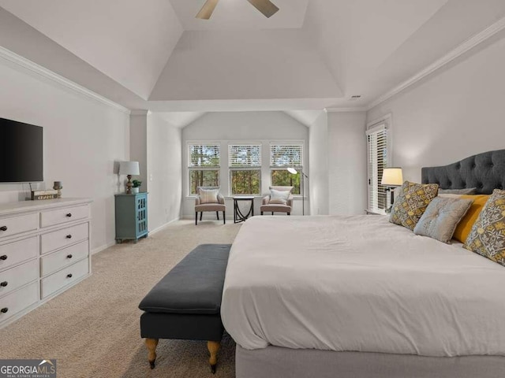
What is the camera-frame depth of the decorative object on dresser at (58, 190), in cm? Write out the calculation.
Opposite edges: (59, 180), (57, 198)
Actual size parallel to the image plane ≈ 20.7 cm
Apparent size = sqrt((59 - 57)^2 + (198 - 180)^2) = 18 px
Focal length ≈ 270 px
Distance = focal length * actual size / apparent size = 270 * 20.7 / 18 = 310.5 cm
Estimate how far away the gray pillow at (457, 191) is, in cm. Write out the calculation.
Opposite edges: (438, 192), (475, 191)
Actual size parallel to the image plane ≈ 32.7 cm
Apparent size = sqrt((475 - 438)^2 + (192 - 191)^2) = 37 px
Distance = focal length * actual size / apparent size = 270 * 32.7 / 37 = 238.6 cm
